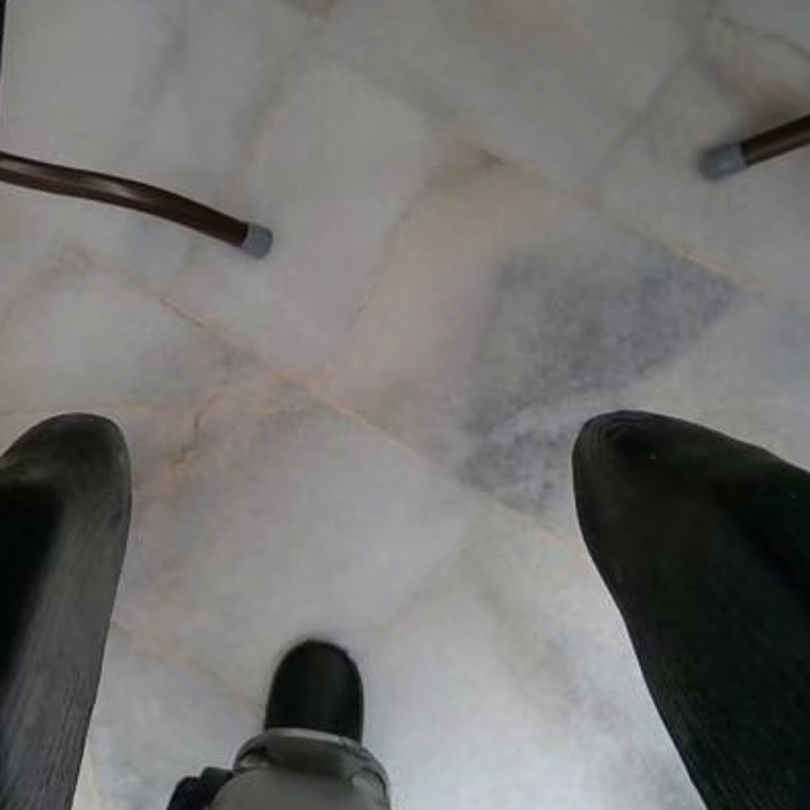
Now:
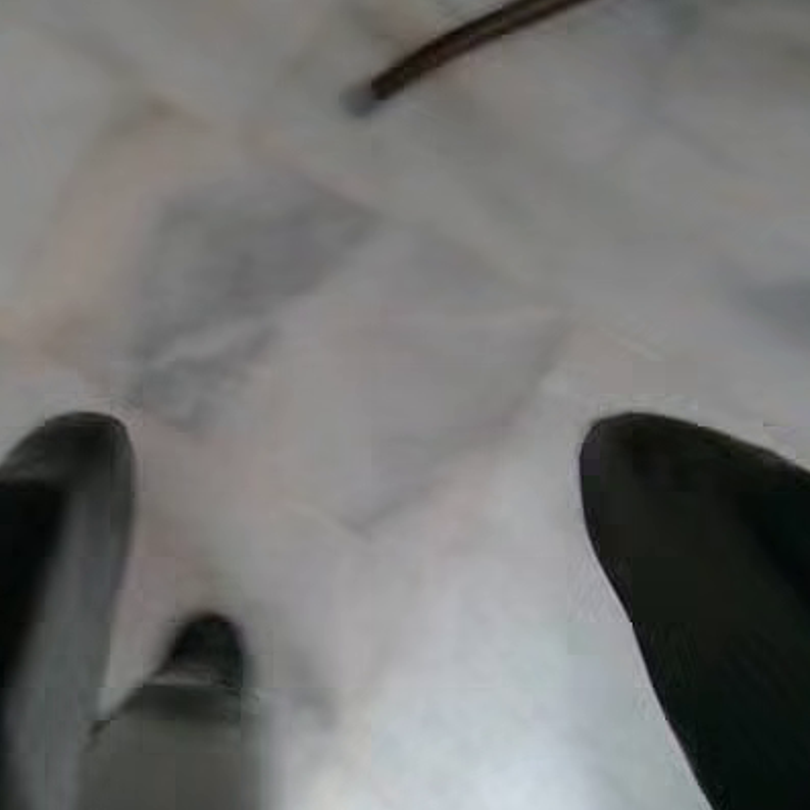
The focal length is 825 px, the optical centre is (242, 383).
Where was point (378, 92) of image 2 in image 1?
[747, 159]
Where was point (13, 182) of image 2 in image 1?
[325, 233]
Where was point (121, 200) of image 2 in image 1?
[446, 259]
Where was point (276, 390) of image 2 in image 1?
hidden
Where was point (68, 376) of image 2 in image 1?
[403, 450]
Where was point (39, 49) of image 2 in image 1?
[350, 91]
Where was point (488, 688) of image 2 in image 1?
out of view
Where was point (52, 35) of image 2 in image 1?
[363, 76]
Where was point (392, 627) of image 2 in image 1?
hidden
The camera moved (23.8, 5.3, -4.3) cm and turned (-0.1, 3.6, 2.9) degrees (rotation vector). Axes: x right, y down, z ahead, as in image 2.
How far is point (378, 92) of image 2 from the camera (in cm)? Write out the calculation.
Same point in image 1: (747, 159)
Lens distortion: small
Corrected for the turn = (747, 159) rotated by (0.1, -3.6, -2.9) degrees = (667, 142)
Disparity in x = 667 − 378 = 289 px
Pixels from centre = 667 − 242 = 425 px
Depth = (focal length × move right − pixels from centre × move ahead) / disparity = (825 × 23.8 − 425 × (-4.3)) / 289 = (19635 − (-1827.5)) / 289 = 21462.5 / 289 = 74.3 cm
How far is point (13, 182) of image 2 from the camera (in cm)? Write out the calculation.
Same point in image 1: (325, 233)
Lens distortion: small
Corrected for the turn = (325, 233) rotated by (0.1, -3.6, -2.9) degrees = (265, 229)
Disparity in x = 265 − 13 = 252 px
Pixels from centre = 265 − 242 = 23 px
Depth = (focal length × move right − pixels from centre × move ahead) / disparity = (825 × 23.8 − 23 × (-4.3)) / 252 = (19635 − (-98.9)) / 252 = 19733.9 / 252 = 78.3 cm
